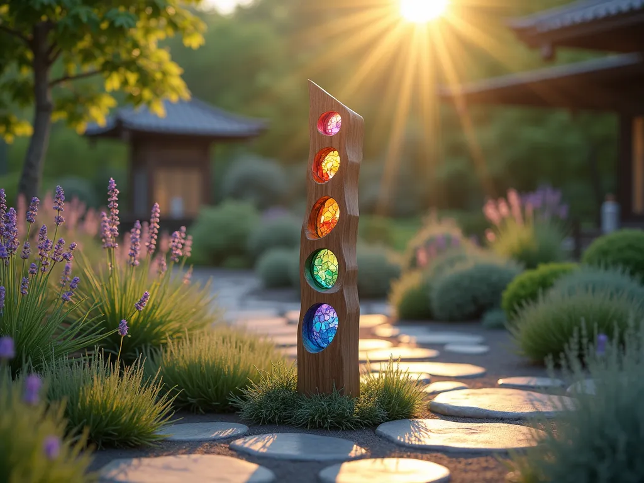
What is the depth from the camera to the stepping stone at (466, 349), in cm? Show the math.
Edges: (443, 348), (489, 349)
True size across the view ~ 37.8 cm
Apparent size = sqrt((489 - 443)**2 + (349 - 348)**2) = 46 px
Focal length ~ 700 px
Depth = focal length * true size / apparent size = 700 * 37.8 / 46 = 575.2 cm
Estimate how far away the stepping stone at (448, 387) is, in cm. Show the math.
Edges: (424, 391), (464, 383)
True size across the view ~ 25.2 cm
Apparent size = sqrt((464 - 424)**2 + (391 - 383)**2) = 41 px
Depth = focal length * true size / apparent size = 700 * 25.2 / 41 = 430.2 cm
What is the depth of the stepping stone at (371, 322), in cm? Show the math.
Edges: (359, 321), (388, 320)
True size across the view ~ 31.4 cm
Apparent size = sqrt((388 - 359)**2 + (321 - 320)**2) = 29 px
Depth = focal length * true size / apparent size = 700 * 31.4 / 29 = 757.9 cm
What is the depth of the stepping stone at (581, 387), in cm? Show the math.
Edges: (567, 388), (596, 388)
True size across the view ~ 10.3 cm
Apparent size = 596 - 567 = 29 px
Depth = focal length * true size / apparent size = 700 * 10.3 / 29 = 248.6 cm
